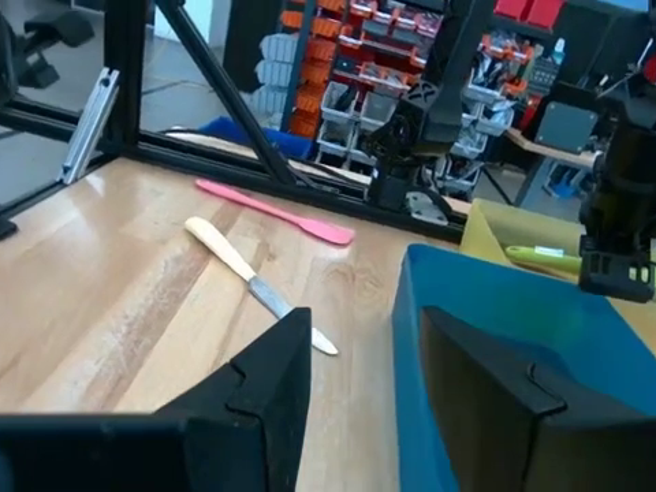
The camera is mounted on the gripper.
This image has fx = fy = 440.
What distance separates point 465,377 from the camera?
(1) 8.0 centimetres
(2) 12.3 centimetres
1
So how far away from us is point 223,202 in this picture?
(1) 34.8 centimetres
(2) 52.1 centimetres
2
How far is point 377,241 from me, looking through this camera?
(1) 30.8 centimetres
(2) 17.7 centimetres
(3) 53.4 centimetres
3
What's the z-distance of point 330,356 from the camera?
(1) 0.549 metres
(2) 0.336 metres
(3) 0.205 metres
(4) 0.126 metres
2
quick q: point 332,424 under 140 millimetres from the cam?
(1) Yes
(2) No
2
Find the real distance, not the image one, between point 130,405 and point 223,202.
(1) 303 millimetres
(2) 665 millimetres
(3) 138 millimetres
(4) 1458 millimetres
1
